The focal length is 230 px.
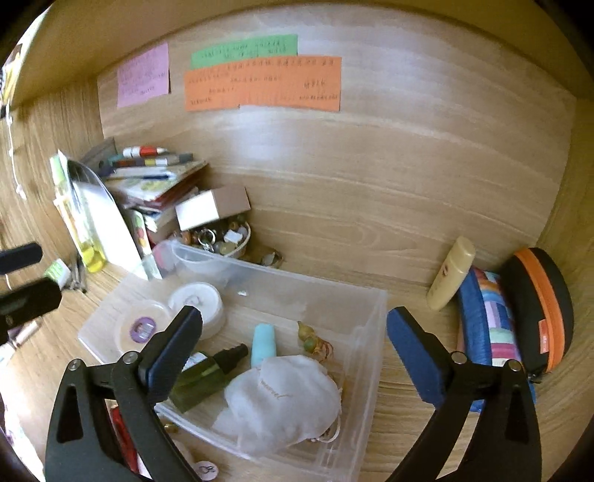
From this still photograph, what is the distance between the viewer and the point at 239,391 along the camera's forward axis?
14.3 centimetres

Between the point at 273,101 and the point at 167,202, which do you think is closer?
the point at 273,101

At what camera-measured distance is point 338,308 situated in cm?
21.4

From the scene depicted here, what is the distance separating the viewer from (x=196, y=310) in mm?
99

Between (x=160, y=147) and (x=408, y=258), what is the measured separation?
407mm

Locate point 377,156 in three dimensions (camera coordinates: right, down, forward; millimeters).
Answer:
(91, -98, 224)

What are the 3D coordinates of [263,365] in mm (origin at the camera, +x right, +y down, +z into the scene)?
(-23, 95, 165)

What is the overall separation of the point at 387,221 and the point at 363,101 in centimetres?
14.5

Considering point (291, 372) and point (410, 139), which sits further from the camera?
point (410, 139)

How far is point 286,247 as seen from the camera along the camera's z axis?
33.3 centimetres

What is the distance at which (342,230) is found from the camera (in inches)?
11.47

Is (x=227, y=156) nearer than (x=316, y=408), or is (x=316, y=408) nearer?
(x=316, y=408)

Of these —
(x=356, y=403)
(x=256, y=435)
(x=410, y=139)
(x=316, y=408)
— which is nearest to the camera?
(x=256, y=435)

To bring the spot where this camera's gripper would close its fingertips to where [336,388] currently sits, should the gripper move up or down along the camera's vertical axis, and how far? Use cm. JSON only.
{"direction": "down", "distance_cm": 6.3}

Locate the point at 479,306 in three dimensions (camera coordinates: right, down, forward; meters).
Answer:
(0.203, 0.065, 0.184)

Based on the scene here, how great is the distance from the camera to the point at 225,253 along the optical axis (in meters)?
0.266

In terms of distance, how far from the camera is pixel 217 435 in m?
0.145

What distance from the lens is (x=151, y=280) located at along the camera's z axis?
23.2 centimetres

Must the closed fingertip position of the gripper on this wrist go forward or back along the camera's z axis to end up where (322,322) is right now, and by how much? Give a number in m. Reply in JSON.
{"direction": "forward", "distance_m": 0.106}

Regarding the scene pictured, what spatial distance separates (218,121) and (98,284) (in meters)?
0.319

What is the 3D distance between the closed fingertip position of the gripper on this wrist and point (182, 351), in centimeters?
6.8

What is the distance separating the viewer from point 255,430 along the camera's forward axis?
0.100 metres

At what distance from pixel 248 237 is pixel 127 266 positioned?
0.212 metres

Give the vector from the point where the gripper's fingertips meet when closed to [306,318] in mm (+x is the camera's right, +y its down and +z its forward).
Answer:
(13, 41, 112)

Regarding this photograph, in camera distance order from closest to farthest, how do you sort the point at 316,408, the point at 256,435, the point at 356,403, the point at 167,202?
1. the point at 256,435
2. the point at 316,408
3. the point at 356,403
4. the point at 167,202

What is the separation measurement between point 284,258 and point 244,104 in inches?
8.68

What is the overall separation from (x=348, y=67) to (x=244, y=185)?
199mm
